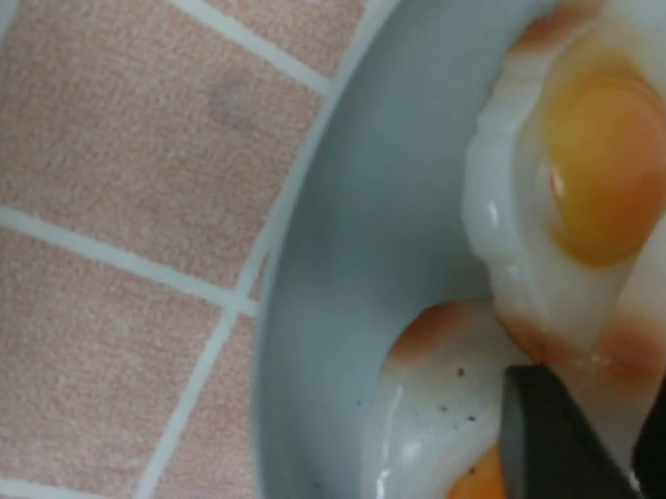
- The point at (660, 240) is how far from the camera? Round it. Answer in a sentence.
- The camera's distance to the point at (660, 240) comes out to 12 cm.
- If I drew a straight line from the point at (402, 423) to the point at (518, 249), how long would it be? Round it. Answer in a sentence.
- The 3D distance between the point at (402, 423) and the point at (518, 249) comes to 4 cm.
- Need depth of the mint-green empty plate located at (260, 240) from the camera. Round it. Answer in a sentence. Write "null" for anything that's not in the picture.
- null
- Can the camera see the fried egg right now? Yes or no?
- yes
